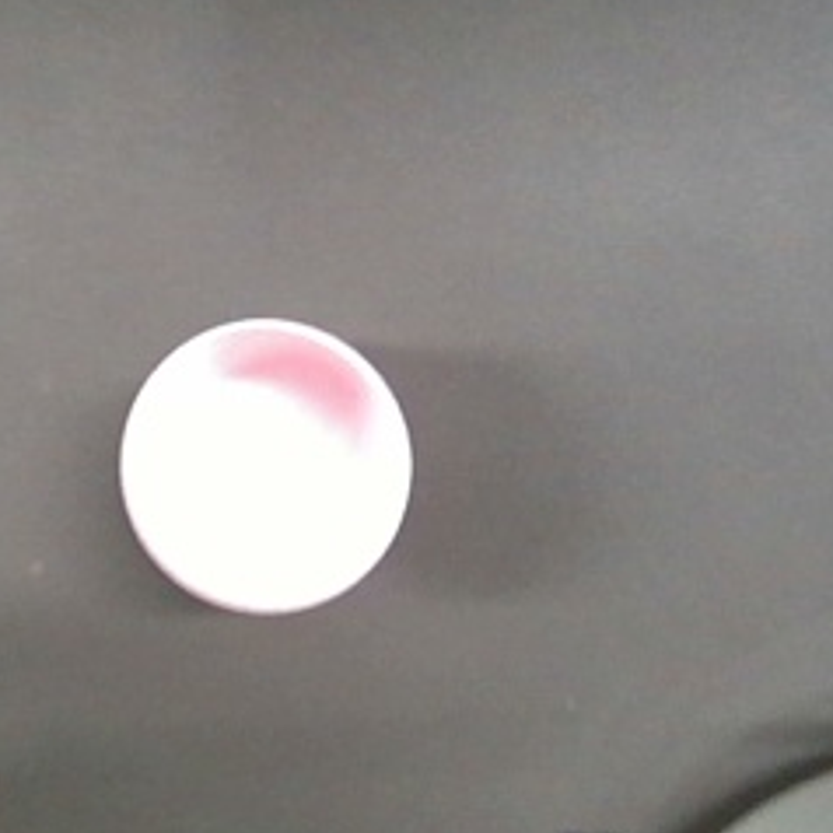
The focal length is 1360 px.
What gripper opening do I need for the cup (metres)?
0.085 metres
